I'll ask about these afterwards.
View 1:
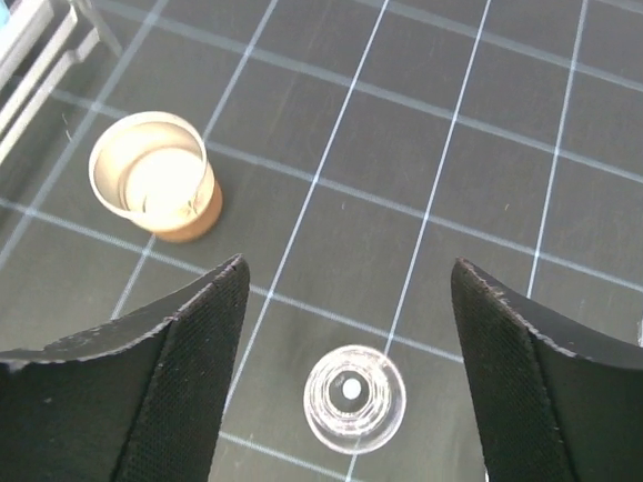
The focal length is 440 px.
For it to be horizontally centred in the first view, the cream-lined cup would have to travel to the right.
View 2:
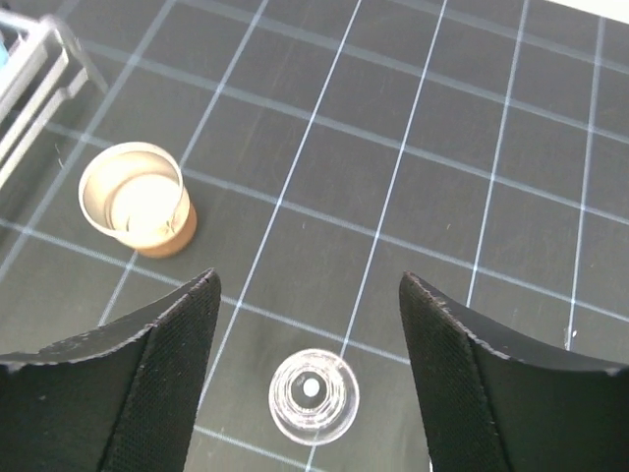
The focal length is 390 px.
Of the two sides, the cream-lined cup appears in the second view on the left.
